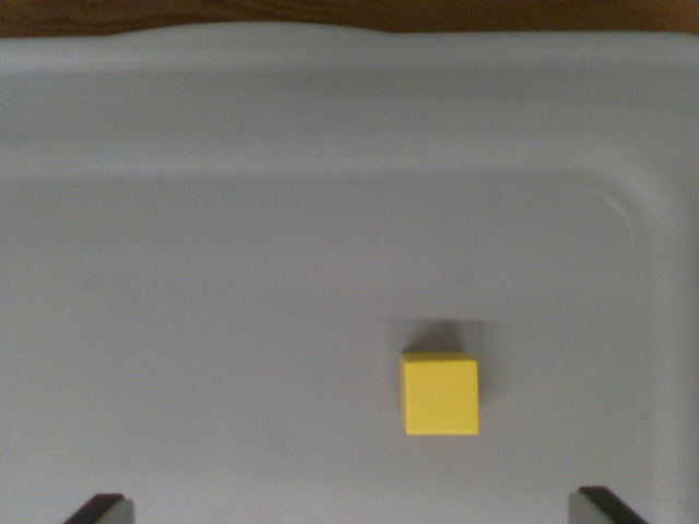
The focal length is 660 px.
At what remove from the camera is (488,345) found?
1.458ft

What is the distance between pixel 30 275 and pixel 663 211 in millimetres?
418

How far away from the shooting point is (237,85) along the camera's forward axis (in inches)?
17.32

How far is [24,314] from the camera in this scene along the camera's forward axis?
0.442m

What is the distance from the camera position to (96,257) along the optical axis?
44.2 centimetres

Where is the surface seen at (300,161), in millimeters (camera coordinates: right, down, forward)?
(-35, -72, 442)

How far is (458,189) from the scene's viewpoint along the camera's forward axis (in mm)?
443

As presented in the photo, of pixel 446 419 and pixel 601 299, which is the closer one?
pixel 446 419

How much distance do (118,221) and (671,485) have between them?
1.323ft

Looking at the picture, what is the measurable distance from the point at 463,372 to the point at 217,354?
0.162 m

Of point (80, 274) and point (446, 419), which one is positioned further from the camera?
point (80, 274)

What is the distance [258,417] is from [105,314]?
0.121 meters

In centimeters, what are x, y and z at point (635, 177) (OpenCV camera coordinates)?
(18.5, -6.0, 44.3)

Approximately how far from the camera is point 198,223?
44.2 cm

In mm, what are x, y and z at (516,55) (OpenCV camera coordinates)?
(105, -139, 436)

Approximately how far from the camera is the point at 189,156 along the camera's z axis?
0.441 metres

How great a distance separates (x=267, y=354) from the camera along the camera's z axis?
1.453 ft

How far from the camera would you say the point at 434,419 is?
0.401 meters

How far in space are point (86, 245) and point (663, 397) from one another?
39.3 centimetres

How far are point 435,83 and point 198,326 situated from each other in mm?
224

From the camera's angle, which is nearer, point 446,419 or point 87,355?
point 446,419
